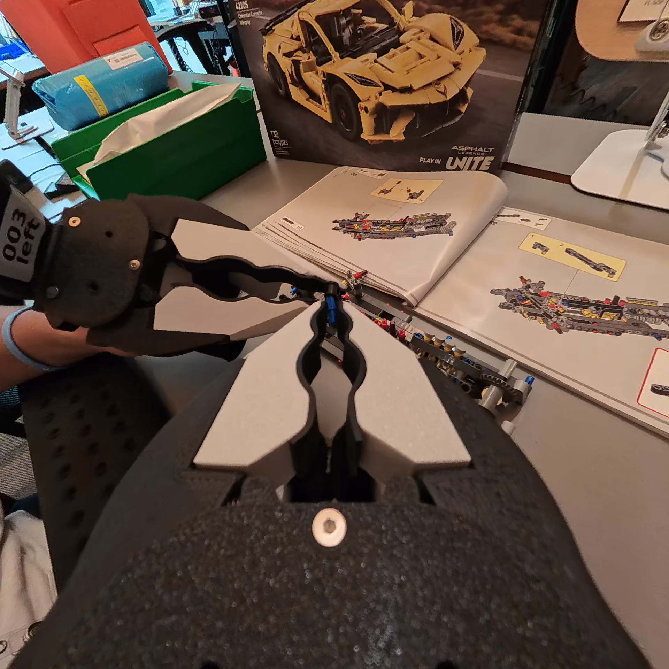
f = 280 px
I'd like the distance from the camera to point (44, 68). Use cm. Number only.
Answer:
183.2
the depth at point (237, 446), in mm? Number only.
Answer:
68
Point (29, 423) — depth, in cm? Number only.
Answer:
24.8
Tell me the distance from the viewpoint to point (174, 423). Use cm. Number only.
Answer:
7.3
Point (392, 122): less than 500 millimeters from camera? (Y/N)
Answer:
Y
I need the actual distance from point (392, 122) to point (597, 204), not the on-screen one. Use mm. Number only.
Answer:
264
